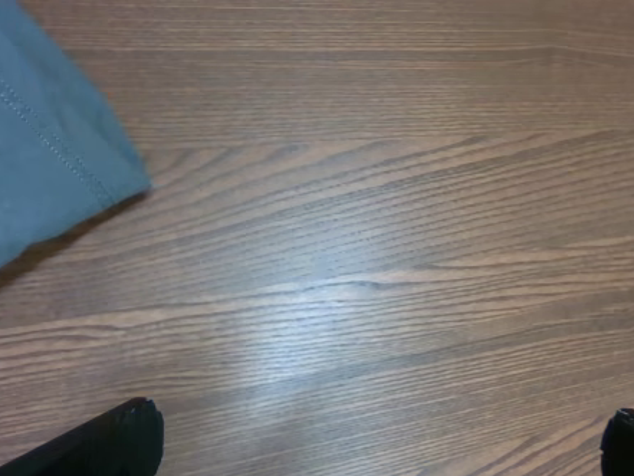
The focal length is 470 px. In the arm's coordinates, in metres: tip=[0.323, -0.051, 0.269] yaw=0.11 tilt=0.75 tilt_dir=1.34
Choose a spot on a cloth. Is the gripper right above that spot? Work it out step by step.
Cloth: pixel (30, 157)
Where the gripper would land: (275, 388)
Gap right in the image ≈ -0.162 m
Gap up in the image ≈ 0.139 m
Image right, in the arm's axes = (cos(yaw), sin(yaw)) = (cos(0.11), sin(0.11)) = (0.994, 0.110)
Image up, in the arm's axes = (-sin(yaw), cos(yaw)) = (-0.110, 0.994)
Move = gap right × image right + gap up × image up = -0.162 × (0.994, 0.110) + 0.139 × (-0.110, 0.994) = (-0.176, 0.120) m
Target = tip + move = (0.323, -0.051) + (-0.176, 0.120) = (0.147, 0.069) m
Length of the move = √((-0.176)² + 0.120²) = 0.213 m
Lined up (within 0.02 m)? 0.213 ≥ 0.02, so no
